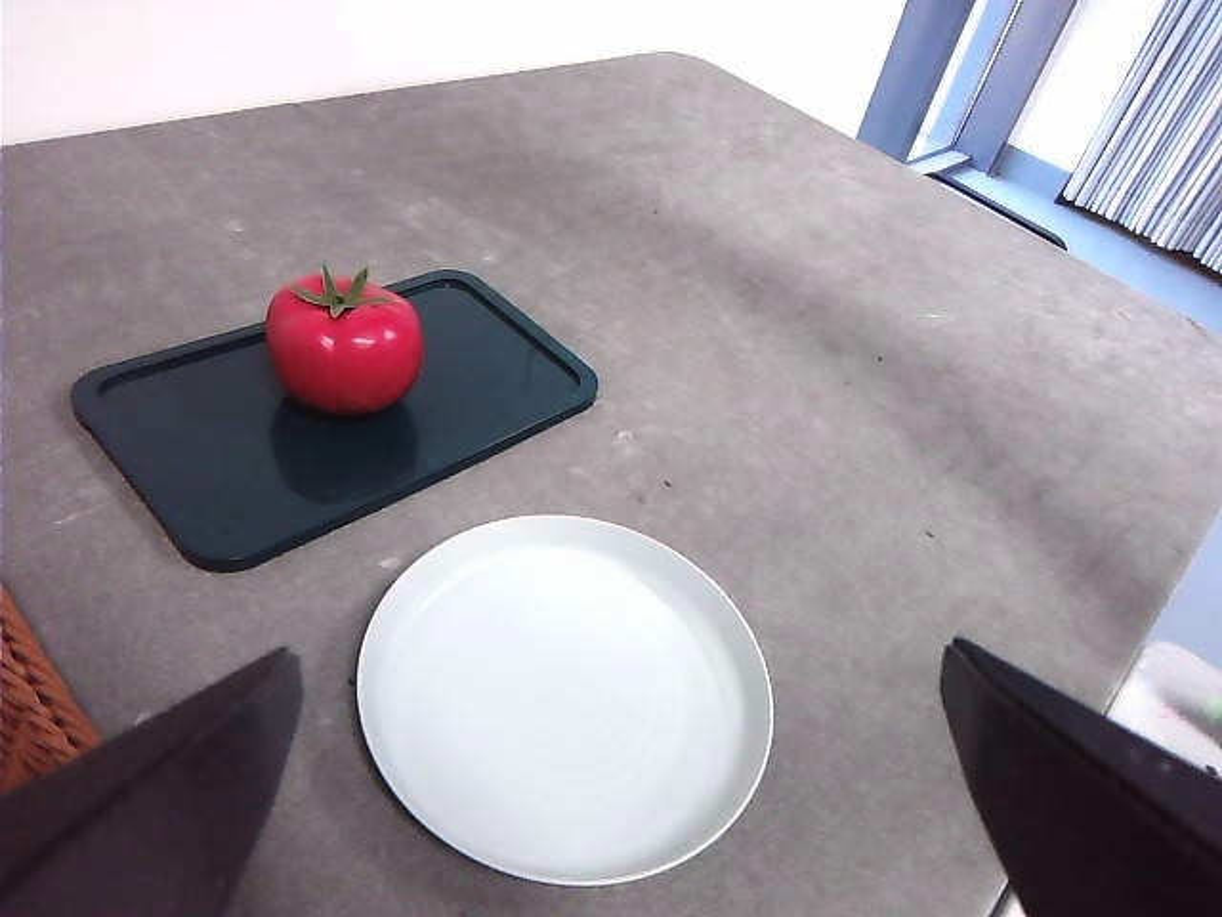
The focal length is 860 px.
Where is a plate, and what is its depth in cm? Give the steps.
Location: (564, 698)
Edge pixels: (356, 700), (772, 700)
Span in the image = 772 - 356 = 416 px
True span ≈ 18.6 cm
Distance from the camera = focal length * true span / span in the image = 860 * 18.6 / 416 = 38.5 cm
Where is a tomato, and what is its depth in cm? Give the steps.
Location: (344, 344)
Edge pixels: (266, 341), (422, 341)
Span in the image = 422 - 266 = 156 px
True span ≈ 8.2 cm
Distance from the camera = focal length * true span / span in the image = 860 * 8.2 / 156 = 45.2 cm
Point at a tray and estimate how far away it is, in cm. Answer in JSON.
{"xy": [459, 411], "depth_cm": 52.8}
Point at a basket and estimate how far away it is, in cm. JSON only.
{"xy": [29, 698], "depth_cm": 28.5}
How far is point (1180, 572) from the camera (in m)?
0.567
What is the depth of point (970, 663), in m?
0.112
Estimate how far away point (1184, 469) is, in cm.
66.1
